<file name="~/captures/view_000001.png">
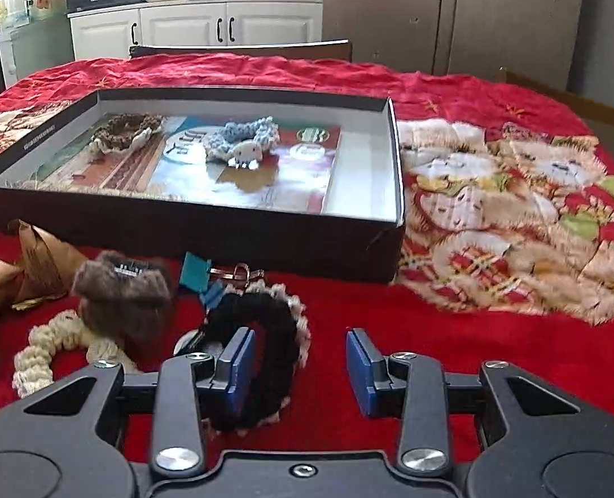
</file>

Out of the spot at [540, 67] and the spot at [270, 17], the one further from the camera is the spot at [270, 17].
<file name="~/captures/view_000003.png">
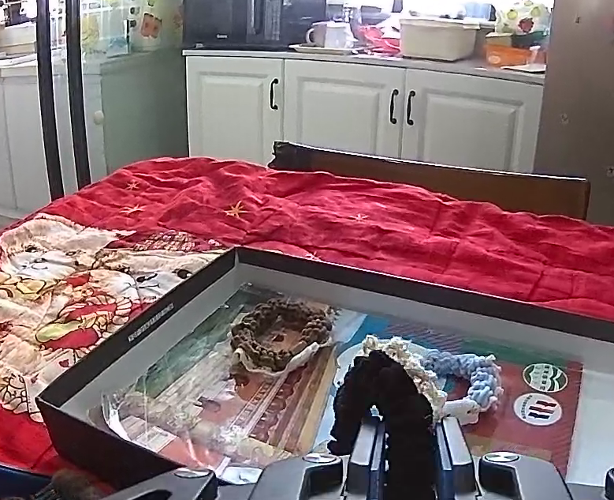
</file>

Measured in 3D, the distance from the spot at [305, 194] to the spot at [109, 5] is 170.8 cm.
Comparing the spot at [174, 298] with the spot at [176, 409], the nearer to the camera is the spot at [176, 409].
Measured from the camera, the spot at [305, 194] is 67.7 cm away.
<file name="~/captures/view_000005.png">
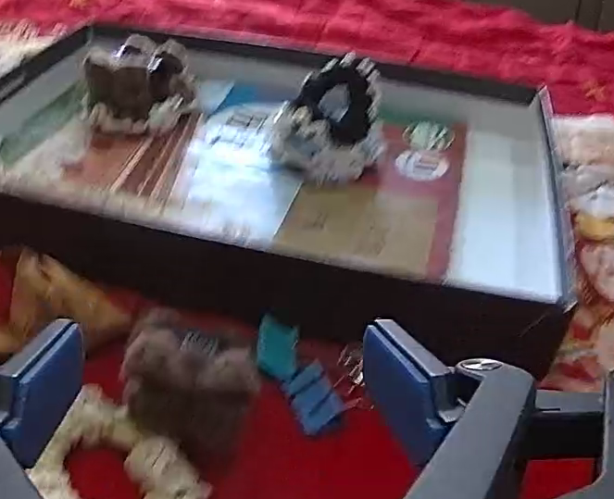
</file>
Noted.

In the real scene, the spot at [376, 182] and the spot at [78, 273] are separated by 16.5 cm, point to point.
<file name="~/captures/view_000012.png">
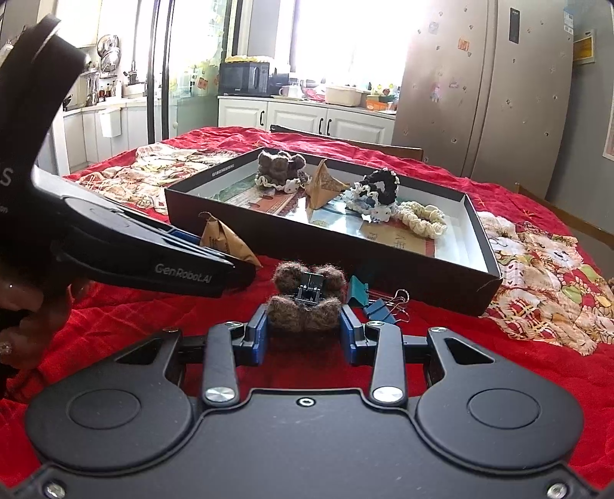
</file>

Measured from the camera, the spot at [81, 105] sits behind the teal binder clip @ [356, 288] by 238.9 cm.
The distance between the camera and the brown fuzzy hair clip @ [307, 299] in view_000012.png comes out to 14.0 cm.
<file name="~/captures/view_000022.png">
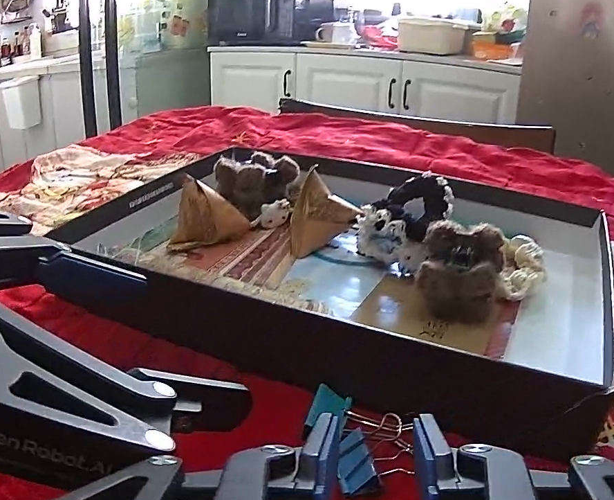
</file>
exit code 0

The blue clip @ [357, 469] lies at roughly 17.8 cm from the camera.
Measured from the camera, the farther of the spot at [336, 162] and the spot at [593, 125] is the spot at [593, 125].
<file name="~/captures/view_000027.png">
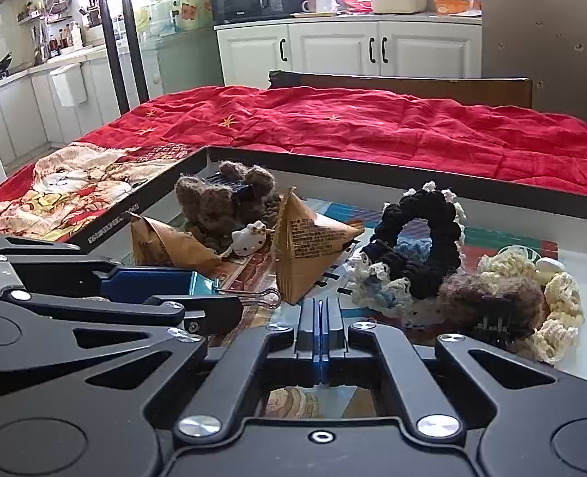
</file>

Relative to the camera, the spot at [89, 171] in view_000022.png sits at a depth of 55.1 cm.
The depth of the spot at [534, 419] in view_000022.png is 17.5 cm.
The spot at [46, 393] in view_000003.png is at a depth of 30.0 cm.
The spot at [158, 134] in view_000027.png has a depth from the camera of 49.0 cm.
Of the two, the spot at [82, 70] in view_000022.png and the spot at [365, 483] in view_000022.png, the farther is the spot at [82, 70] in view_000022.png.
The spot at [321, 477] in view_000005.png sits 22.9 cm from the camera.
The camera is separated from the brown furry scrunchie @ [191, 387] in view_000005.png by 21.0 cm.
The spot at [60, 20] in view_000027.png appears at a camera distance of 295.0 cm.
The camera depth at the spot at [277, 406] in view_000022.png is 21.9 cm.
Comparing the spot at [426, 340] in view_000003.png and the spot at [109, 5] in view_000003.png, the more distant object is the spot at [109, 5] in view_000003.png.
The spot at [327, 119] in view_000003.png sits 198.8 cm from the camera.
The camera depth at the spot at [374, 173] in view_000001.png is 32.0 cm.
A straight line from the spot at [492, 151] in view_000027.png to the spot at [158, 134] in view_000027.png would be 39.3 cm long.
